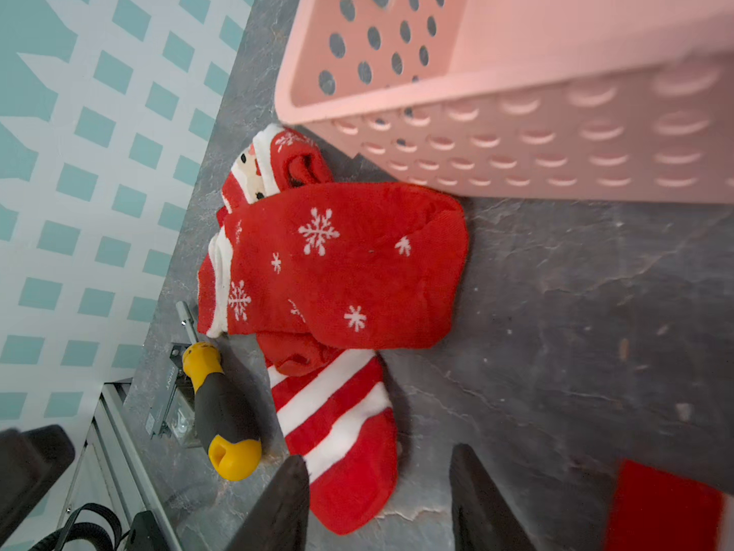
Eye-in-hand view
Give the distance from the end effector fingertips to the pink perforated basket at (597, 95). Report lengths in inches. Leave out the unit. 4.0
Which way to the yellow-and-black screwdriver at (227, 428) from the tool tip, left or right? left
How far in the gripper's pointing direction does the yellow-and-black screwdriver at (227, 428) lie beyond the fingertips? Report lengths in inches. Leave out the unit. 3.3
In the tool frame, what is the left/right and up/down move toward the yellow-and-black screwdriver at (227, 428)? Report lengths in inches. left by 3.5, down by 2.9
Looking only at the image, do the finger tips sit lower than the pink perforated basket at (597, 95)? yes
